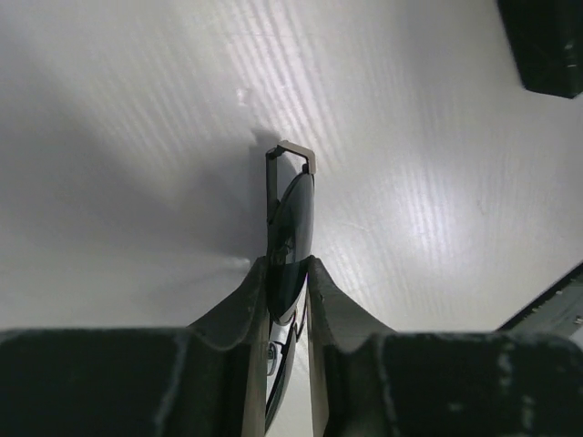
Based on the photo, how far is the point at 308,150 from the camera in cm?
13.7

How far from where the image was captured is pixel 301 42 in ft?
0.389

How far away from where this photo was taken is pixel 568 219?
11.10 inches

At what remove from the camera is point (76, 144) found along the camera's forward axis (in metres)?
0.103

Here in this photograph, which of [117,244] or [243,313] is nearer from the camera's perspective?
[243,313]

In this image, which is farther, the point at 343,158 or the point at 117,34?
the point at 343,158

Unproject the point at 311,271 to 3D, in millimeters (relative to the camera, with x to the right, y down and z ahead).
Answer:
(7, 19, 124)

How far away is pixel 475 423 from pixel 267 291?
78mm

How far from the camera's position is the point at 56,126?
0.099m

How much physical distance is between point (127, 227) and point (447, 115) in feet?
0.474

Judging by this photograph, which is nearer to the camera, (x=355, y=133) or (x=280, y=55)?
(x=280, y=55)

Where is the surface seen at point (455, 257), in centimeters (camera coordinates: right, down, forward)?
(10.4, 2.5, 22.3)

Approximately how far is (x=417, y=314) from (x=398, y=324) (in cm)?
1.6

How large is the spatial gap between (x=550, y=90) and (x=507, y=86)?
0.020m

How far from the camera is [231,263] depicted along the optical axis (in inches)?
5.71

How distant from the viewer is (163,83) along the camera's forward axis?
0.106 metres

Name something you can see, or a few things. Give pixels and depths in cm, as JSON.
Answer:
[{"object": "sunglasses", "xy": [293, 215], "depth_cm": 12.3}]

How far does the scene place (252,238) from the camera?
145 millimetres
